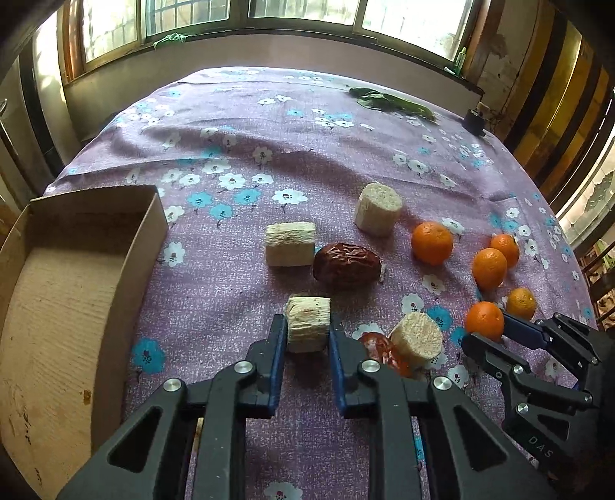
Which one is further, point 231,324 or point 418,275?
point 418,275

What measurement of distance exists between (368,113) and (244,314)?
0.377 meters

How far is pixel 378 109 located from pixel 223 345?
439mm

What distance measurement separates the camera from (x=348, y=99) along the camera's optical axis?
372 mm

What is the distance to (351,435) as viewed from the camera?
0.102m

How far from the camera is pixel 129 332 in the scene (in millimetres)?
107

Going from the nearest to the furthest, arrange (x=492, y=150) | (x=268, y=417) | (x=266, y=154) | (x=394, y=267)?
(x=268, y=417), (x=394, y=267), (x=266, y=154), (x=492, y=150)

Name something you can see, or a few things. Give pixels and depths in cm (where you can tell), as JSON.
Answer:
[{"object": "open cardboard box", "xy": [77, 288]}, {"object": "pale cut chunk", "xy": [308, 325], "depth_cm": 10.8}]

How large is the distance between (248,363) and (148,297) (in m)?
0.099

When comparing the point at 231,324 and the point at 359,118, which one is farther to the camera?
the point at 359,118

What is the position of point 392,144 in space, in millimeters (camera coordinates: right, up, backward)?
(115, 156, -279)

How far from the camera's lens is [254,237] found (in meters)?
0.168

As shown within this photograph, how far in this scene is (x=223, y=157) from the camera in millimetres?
217

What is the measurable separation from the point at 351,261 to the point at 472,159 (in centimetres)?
38.7

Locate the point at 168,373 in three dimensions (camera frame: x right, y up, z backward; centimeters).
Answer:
(-8.0, -6.5, -10.7)

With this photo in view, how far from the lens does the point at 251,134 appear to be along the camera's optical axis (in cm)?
21.3

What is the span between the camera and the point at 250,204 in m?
0.184

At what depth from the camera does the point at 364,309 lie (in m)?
0.147
